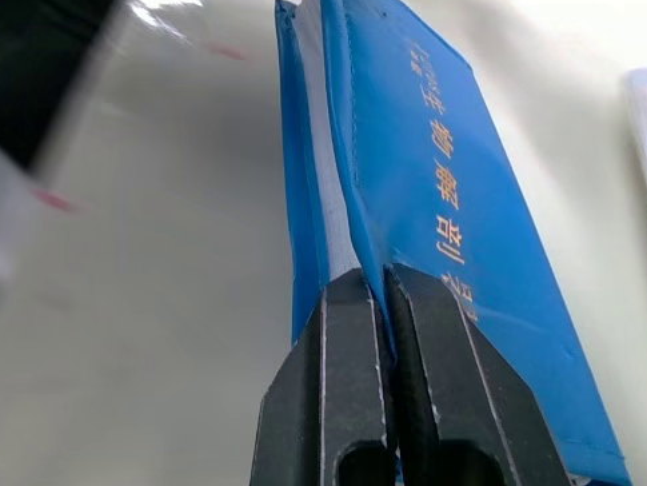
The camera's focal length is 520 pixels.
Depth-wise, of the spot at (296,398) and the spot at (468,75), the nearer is the spot at (296,398).
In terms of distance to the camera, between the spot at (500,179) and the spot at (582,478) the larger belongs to the spot at (500,179).
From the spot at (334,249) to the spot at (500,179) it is 8.5 centimetres.
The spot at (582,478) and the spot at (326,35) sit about 12.4 centimetres from each other.
